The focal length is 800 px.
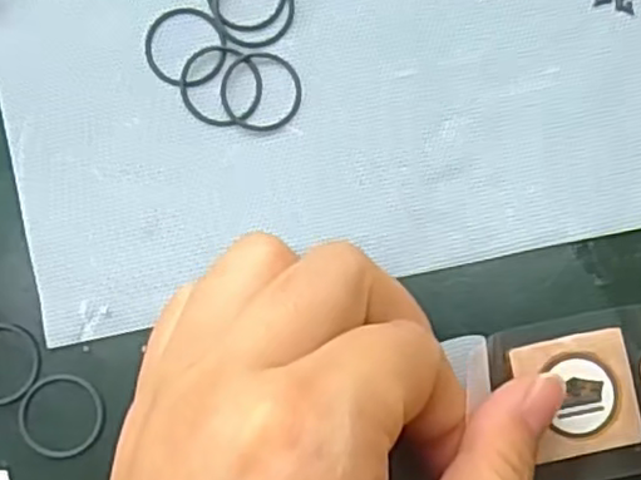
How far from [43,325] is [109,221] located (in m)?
0.031

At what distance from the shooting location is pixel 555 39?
207mm

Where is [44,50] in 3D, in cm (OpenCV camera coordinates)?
(-7.0, -4.8, 21.2)

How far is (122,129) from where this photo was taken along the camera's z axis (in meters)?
0.209

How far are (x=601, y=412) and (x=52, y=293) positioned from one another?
5.54 inches

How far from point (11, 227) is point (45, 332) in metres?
0.028

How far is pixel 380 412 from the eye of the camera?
143 millimetres

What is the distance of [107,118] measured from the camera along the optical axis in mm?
209

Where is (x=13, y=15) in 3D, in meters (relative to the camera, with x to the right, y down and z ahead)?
(-0.078, -0.057, 0.213)

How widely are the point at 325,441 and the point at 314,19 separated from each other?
11.9 centimetres

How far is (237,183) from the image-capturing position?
207 millimetres

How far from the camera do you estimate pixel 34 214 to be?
0.684 ft

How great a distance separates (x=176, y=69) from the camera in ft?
0.687

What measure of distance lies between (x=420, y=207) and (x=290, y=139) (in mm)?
38

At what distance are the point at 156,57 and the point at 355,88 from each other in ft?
0.169

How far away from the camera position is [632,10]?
20.6 cm

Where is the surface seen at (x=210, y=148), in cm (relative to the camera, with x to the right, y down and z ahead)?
(-2.8, -2.3, 20.8)

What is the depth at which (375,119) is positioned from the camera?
0.208 meters
